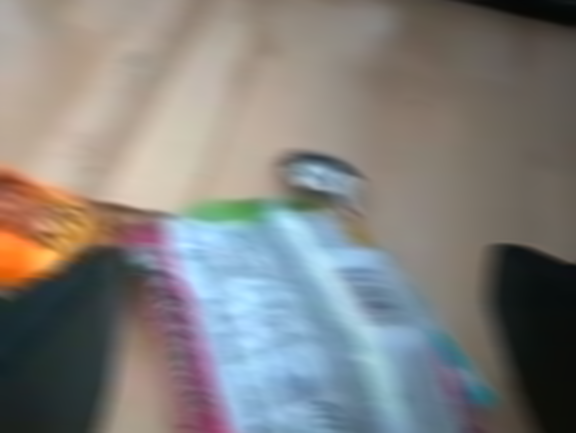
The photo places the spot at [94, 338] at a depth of 0.09 m.
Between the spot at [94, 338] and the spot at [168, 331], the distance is 0.20 m.
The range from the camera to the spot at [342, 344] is 0.27 m.
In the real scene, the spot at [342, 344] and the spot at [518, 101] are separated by 0.30 m, point to point.
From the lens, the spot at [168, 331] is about 0.28 m away.
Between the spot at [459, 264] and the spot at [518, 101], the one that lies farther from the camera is the spot at [518, 101].
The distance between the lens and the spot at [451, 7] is 0.59 m.
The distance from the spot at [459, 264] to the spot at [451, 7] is 0.29 m.
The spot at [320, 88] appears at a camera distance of 0.47 m.
